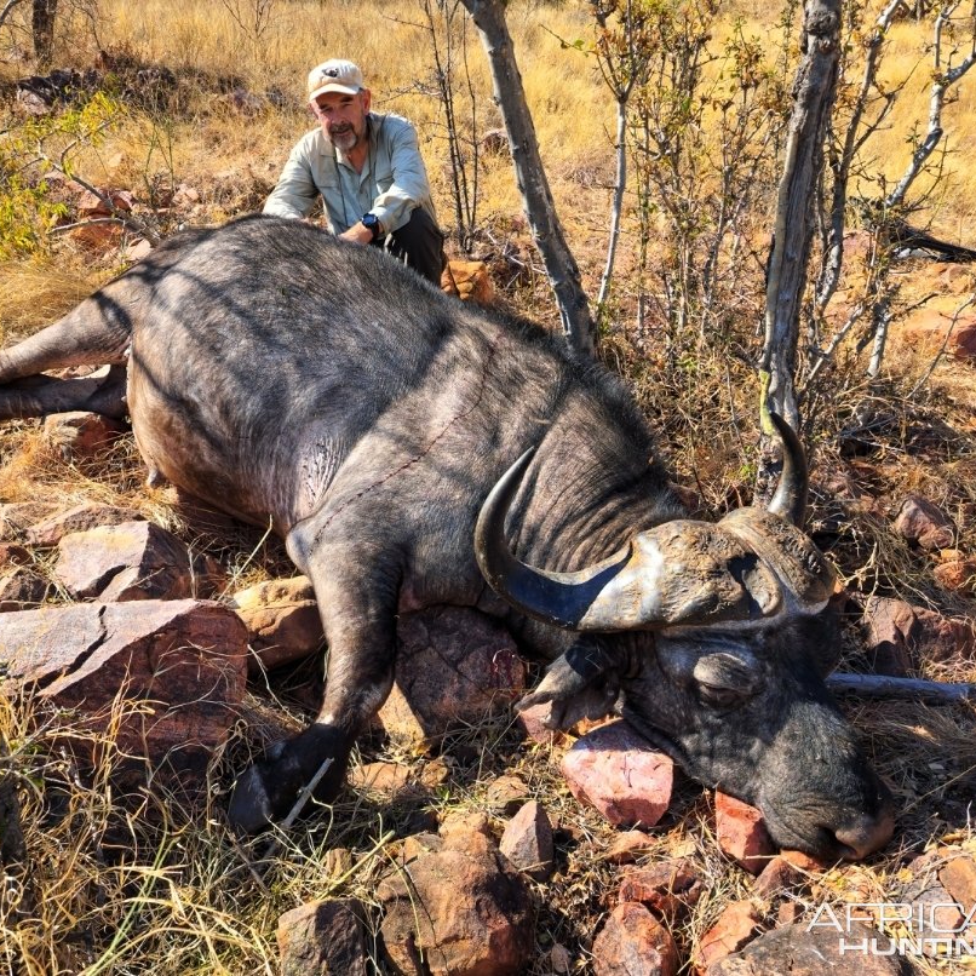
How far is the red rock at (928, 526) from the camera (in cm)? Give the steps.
Opposite edges: (899, 511), (955, 539)
Physical size ~ 32.8 cm
Apparent size = sqrt((955 - 899)**2 + (539 - 511)**2) = 63 px
Focal length ~ 910 px
Distance from the camera = focal length * physical size / apparent size = 910 * 32.8 / 63 = 473.8 cm
